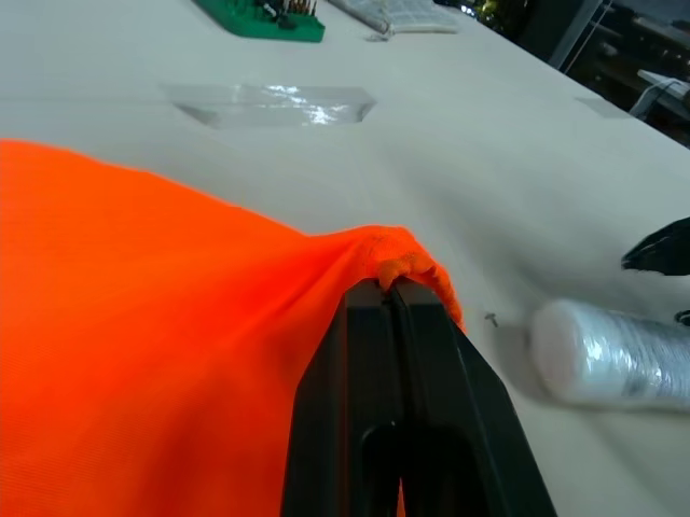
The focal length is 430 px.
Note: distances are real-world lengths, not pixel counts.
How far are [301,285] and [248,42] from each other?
0.329 m

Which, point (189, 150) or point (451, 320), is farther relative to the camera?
point (189, 150)

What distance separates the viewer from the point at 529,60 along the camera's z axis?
2.266ft

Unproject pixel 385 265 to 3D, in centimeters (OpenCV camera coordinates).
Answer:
(1.0, 0.1, 9.7)

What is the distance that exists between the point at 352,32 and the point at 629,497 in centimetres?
51.0

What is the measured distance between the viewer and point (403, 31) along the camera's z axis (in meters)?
0.567

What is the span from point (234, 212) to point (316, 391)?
0.410 feet

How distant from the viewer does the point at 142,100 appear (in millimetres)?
258

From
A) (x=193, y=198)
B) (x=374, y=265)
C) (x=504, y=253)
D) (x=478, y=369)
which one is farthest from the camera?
(x=504, y=253)

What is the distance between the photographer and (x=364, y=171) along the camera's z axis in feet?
0.900

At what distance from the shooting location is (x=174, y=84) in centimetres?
28.4

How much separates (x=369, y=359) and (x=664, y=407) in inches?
7.85

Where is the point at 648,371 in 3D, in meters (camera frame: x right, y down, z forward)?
(0.131, 0.048, 0.180)

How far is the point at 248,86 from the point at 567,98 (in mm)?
472

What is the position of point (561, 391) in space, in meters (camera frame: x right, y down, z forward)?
(0.093, 0.056, 0.180)

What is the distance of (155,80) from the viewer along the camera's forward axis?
0.280 m

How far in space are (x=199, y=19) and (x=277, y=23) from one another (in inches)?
2.78

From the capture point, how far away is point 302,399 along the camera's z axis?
6.4 centimetres

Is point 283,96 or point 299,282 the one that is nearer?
point 299,282

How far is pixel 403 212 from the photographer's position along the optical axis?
0.253 meters

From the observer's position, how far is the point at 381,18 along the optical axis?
538 millimetres

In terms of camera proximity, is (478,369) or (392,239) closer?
(478,369)

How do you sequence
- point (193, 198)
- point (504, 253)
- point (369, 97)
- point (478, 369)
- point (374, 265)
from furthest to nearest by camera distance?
1. point (369, 97)
2. point (504, 253)
3. point (193, 198)
4. point (374, 265)
5. point (478, 369)
